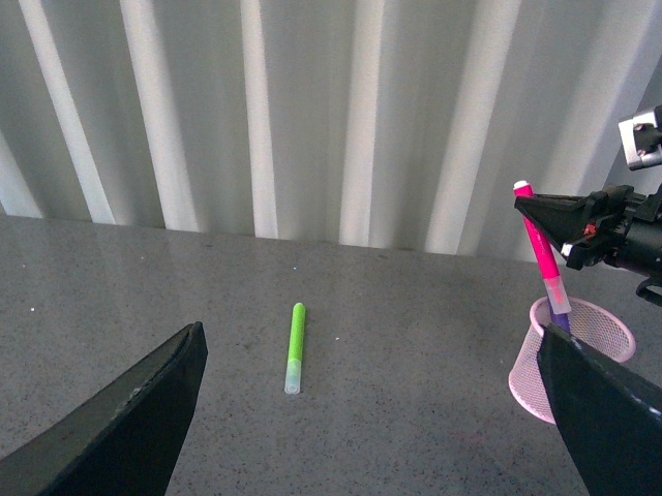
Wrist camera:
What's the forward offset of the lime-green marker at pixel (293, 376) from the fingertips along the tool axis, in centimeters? 23.6
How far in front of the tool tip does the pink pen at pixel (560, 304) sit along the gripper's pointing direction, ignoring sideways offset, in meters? 0.232
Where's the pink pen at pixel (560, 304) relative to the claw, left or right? right
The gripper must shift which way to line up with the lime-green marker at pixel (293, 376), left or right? left
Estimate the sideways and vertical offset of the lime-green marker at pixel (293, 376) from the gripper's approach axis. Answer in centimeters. left by 4.8; down by 26.1
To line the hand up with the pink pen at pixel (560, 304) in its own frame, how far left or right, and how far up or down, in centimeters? right by 20.6; down by 16.4
